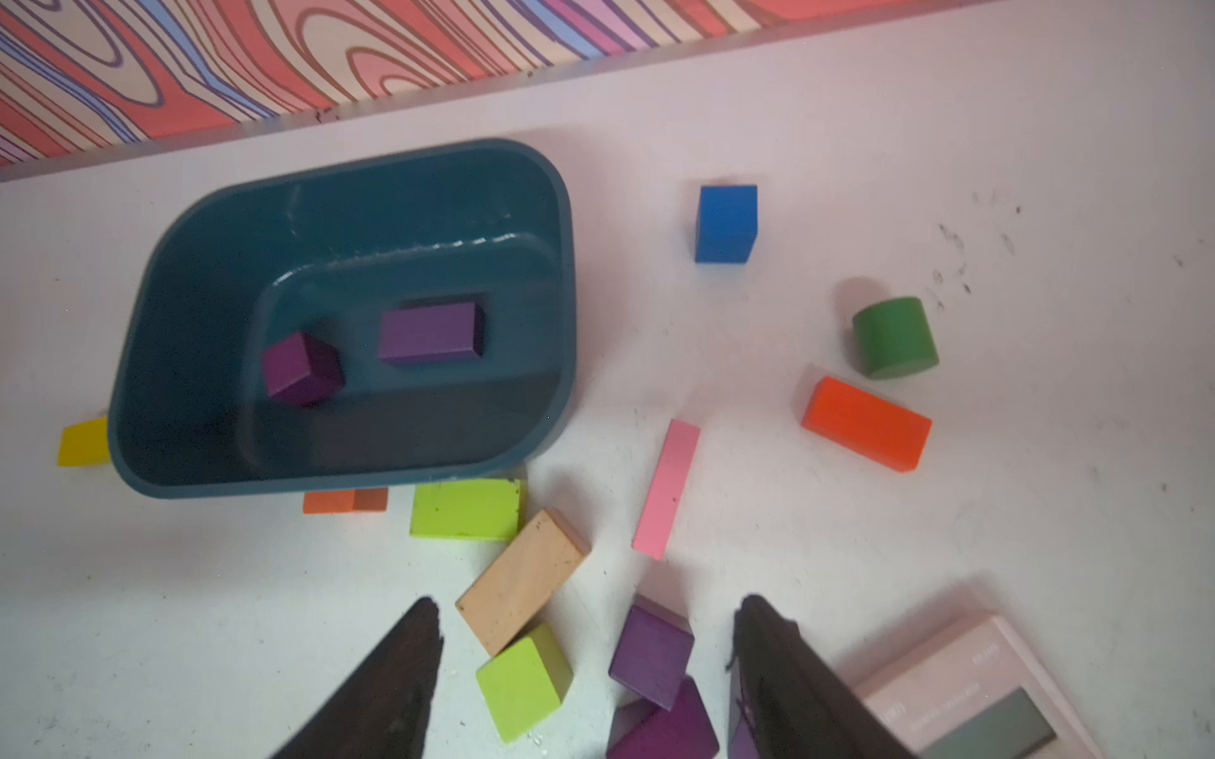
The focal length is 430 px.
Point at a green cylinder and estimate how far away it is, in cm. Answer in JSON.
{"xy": [894, 339], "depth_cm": 20.5}
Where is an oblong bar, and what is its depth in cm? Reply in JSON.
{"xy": [431, 333], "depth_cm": 25.6}
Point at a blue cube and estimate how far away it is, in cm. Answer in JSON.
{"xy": [726, 223], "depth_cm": 23.1}
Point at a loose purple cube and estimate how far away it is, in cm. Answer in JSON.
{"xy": [650, 656], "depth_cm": 18.6}
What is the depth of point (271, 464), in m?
0.268
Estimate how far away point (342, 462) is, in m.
0.261
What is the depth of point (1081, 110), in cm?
24.7
